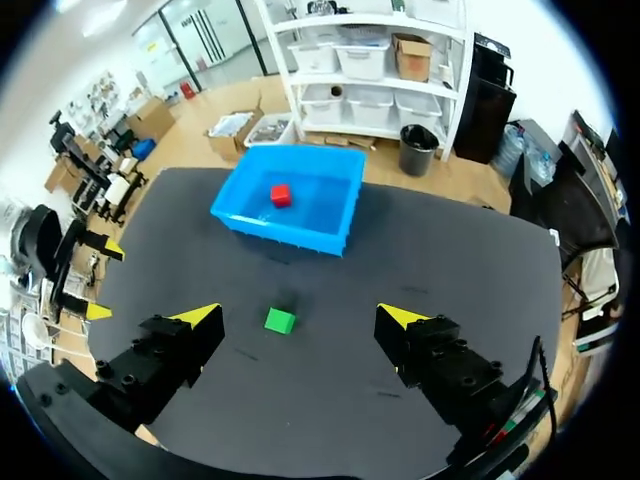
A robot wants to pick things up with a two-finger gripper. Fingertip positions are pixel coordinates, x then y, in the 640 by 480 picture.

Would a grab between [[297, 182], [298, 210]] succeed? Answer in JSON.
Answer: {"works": false, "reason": "slips"}

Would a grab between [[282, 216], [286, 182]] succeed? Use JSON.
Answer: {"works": true}

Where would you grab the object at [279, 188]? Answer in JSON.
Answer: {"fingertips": [[270, 201], [297, 196]]}

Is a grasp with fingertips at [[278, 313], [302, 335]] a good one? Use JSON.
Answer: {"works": false, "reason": "finger_hits_object"}

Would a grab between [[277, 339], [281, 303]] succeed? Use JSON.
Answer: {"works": true}

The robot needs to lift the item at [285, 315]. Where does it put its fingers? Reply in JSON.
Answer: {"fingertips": [[257, 316], [308, 328]]}

